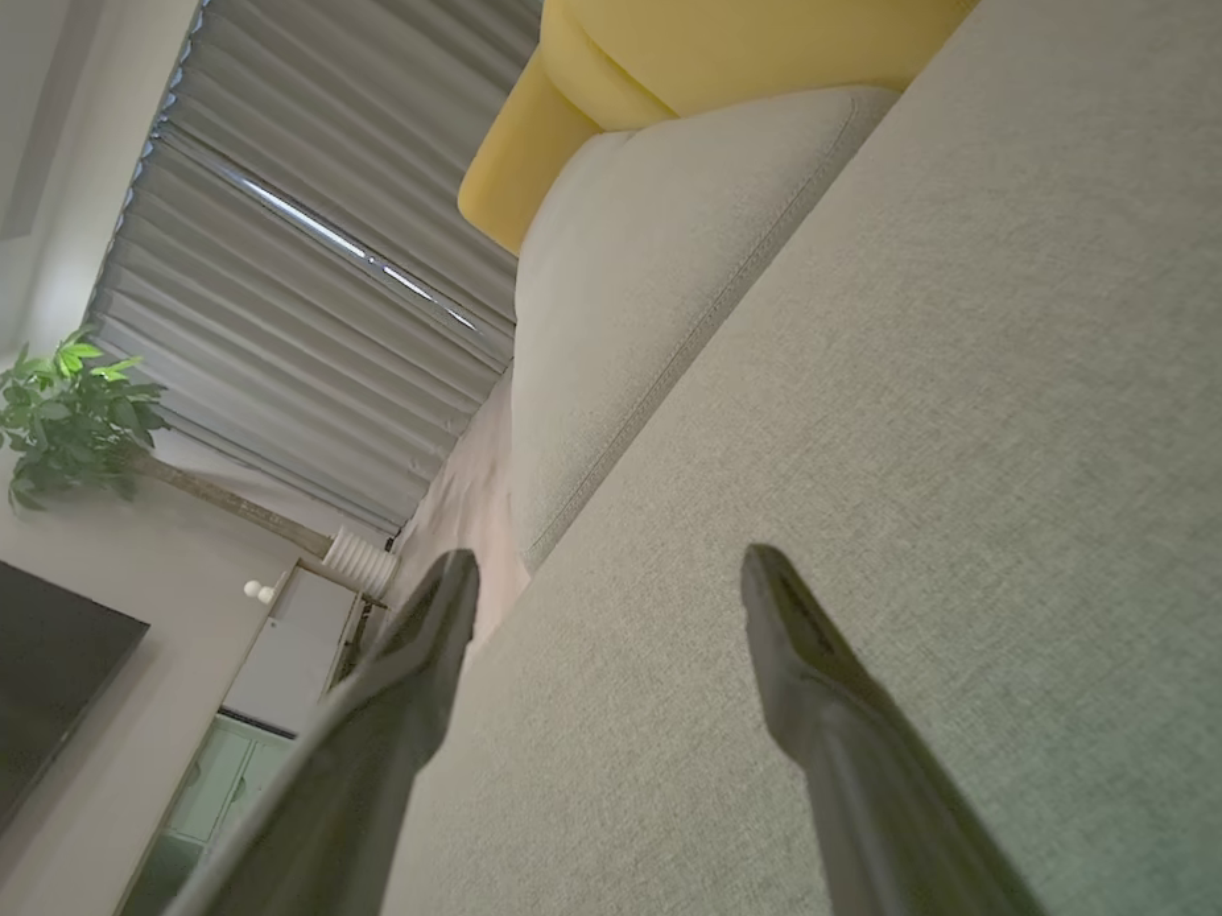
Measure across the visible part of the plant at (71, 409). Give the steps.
Actual span ≈ 65.7 cm
Endpoints: (63, 342), (81, 485)
Span in pixels = √((81 − 63)² + (485 − 342)²) = 144 px
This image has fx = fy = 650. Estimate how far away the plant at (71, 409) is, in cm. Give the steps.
Depth = focal length × actual span / span in pixels = 650 × 65.7 / 144 = 296.6 cm
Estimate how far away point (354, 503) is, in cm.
410.1
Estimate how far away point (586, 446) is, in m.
0.63
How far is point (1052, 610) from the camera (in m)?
0.15
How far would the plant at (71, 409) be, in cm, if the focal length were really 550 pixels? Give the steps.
Depth = focal length × actual span / span in pixels = 550 × 65.7 / 144 = 250.9 cm
